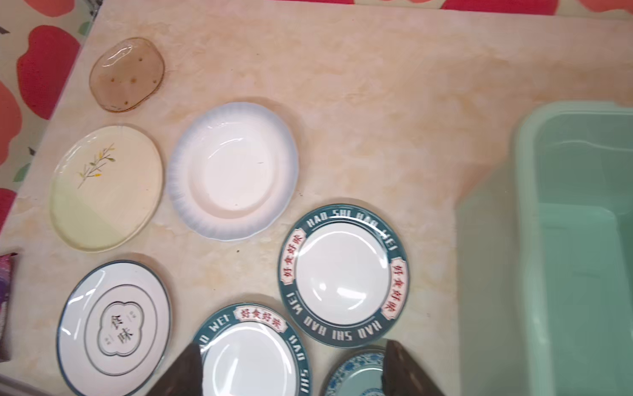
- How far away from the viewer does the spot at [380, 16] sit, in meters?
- Somewhere near 0.557 m.
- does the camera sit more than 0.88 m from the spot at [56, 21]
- no
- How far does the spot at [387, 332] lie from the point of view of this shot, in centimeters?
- That's 38.5 cm.
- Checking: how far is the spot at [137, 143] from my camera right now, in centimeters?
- About 49.0 cm from the camera.
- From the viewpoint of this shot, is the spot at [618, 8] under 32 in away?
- yes
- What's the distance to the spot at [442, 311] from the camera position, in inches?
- Roughly 16.1 in.
